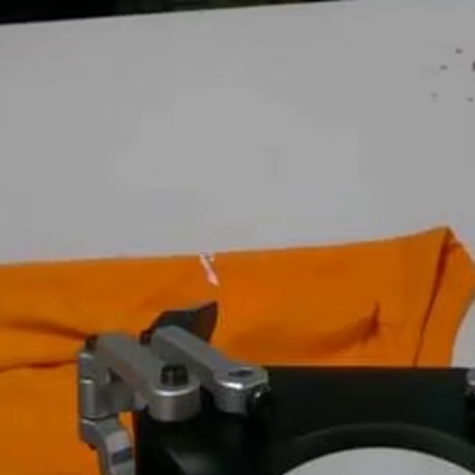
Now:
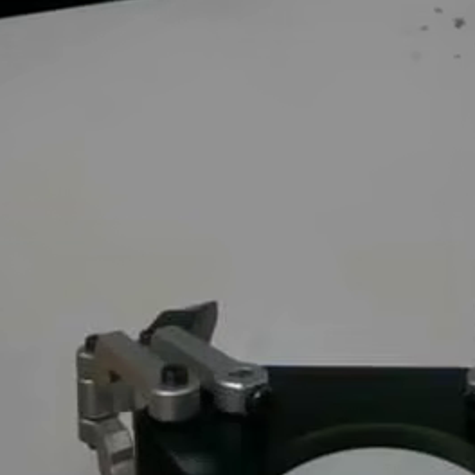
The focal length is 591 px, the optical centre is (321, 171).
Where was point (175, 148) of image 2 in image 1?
[212, 162]
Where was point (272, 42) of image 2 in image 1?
[305, 67]
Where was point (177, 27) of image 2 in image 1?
[220, 44]
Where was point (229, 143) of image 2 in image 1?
[260, 162]
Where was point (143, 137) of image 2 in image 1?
[184, 149]
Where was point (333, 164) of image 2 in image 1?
[350, 191]
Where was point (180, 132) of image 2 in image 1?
[218, 147]
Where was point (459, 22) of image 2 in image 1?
out of view
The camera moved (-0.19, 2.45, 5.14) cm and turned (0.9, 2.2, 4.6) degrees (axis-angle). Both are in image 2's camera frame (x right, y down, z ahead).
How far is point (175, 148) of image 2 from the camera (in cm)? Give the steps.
Match in image 1: (212, 162)
Lens distortion: small
Corrected for the turn = (212, 162) rotated by (-0.9, -2.2, -4.6) degrees = (188, 181)
Shift in y = 181 - 148 = 33 px
Pixels from centre = 181 - 171 = 10 px
Depth = (focal length × move down - pixels from centre × move ahead) / shift = (591 × 2.45 - 10 × 5.14) / 33 = (1447.95 - 51.4) / 33 = 1396.55 / 33 = 42.3 cm
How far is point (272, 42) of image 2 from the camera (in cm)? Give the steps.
Match in image 1: (305, 67)
Lens distortion: small
Corrected for the turn = (305, 67) rotated by (-0.9, -2.2, -4.6) degrees = (274, 79)
Shift in y = 79 - 42 = 37 px
Pixels from centre = 79 - 171 = -92 px
Depth = (focal length × move down - pixels from centre × move ahead) / shift = (591 × 2.45 - (-92) × 5.14) / 37 = (1447.95 - (-472.88)) / 37 = 1920.83 / 37 = 51.9 cm
